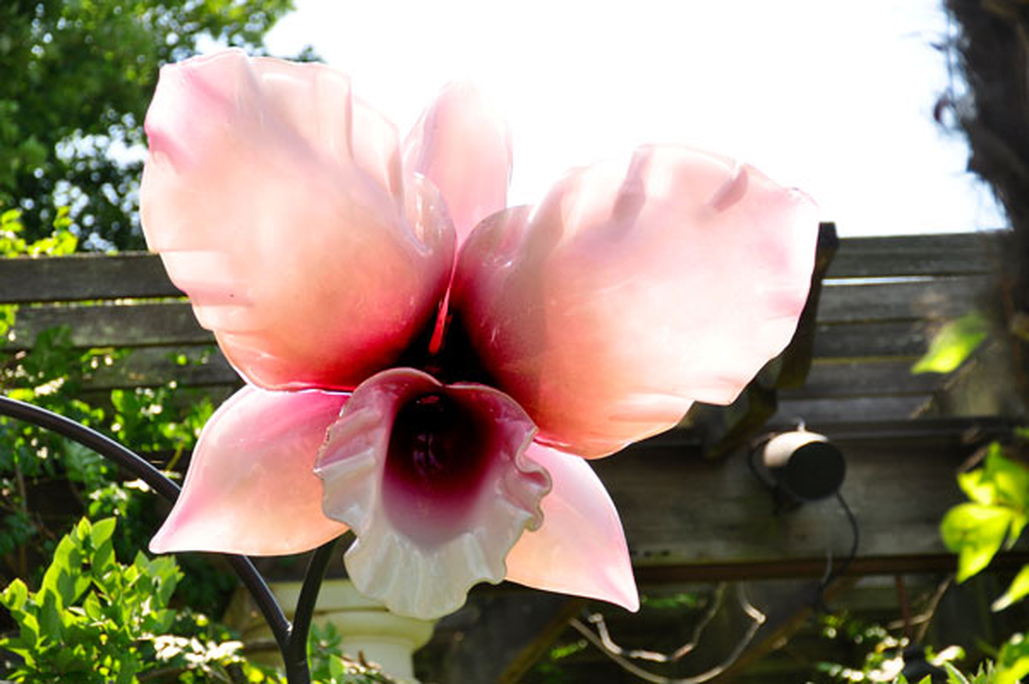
Q: How broad is the pink petal at (637, 292)?
Options: 0.16 m | 0.09 m | 0.47 m | 0.27 m
A: 0.27 m
Q: Ignore everything else; how wide is the lower petal at (429, 487)?
Options: 0.09 m | 0.15 m | 0.25 m | 0.41 m
A: 0.25 m
Q: the depth at the glass flower sculpture?
Options: 4.26 m | 8.65 m | 1.03 m | 2.10 m
A: 2.10 m
Q: Judging by the image, how wide do you think the glass flower sculpture is?
Options: 0.61 m | 3.28 m | 1.07 m | 1.87 m
A: 0.61 m
Q: How far away does the pink petal at (637, 292) sit from the point where this was shot?
Options: 2.00 m | 0.93 m | 4.30 m
A: 2.00 m
